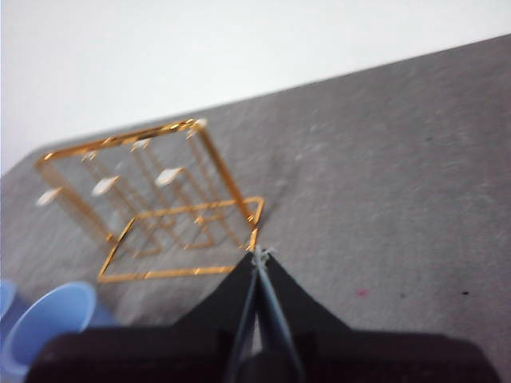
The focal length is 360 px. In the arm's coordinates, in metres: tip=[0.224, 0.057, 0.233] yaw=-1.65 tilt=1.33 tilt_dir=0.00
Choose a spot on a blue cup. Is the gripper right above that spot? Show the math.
Blue cup: pixel (69, 309)
Where the gripper would land: below the picture
Gap right in the picture ≈ -0.237 m
Gap up in the picture ≈ 0.136 m
Picture right, in the arm's axes = (cos(yaw), sin(yaw)) = (cos(-1.65), sin(-1.65)) = (-0.079, -0.997)
Picture up, in the arm's axes = (-sin(yaw), cos(yaw)) = (0.997, -0.079)
Move = gap right * picture right + gap up * picture up = -0.237 * (-0.079, -0.997) + 0.136 * (0.997, -0.079) = (0.154, 0.226) m
Target = tip + move = (0.224, 0.057) + (0.154, 0.226) = (0.378, 0.283) m
Distance to move = sqrt(0.154^2 + 0.226^2) = 0.273 m
Lined up (within 0.02 m)? 0.273 >= 0.02, so no
